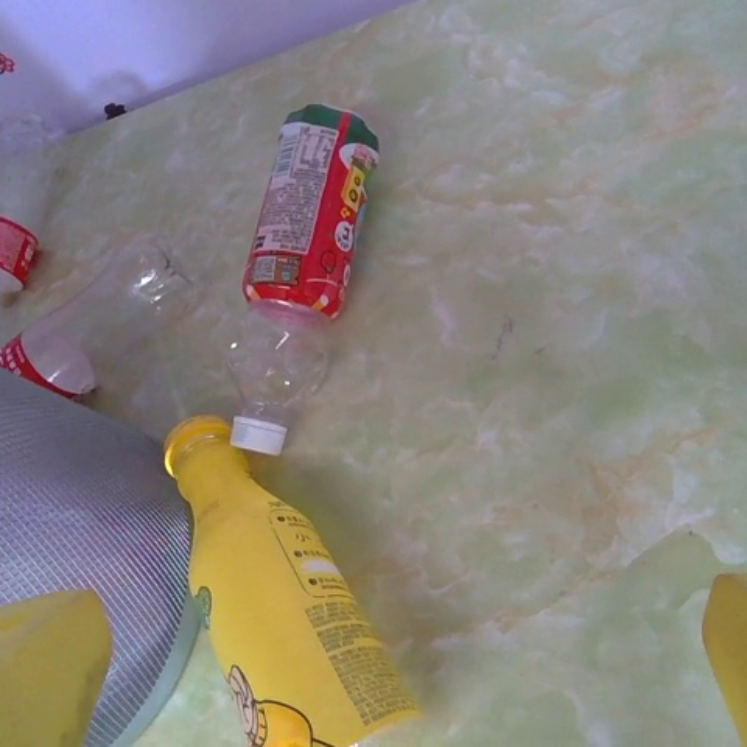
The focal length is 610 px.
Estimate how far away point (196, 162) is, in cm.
50.9
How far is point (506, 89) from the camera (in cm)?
39.8
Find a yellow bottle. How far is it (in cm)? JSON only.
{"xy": [307, 668], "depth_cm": 23.8}
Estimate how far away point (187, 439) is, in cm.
34.8
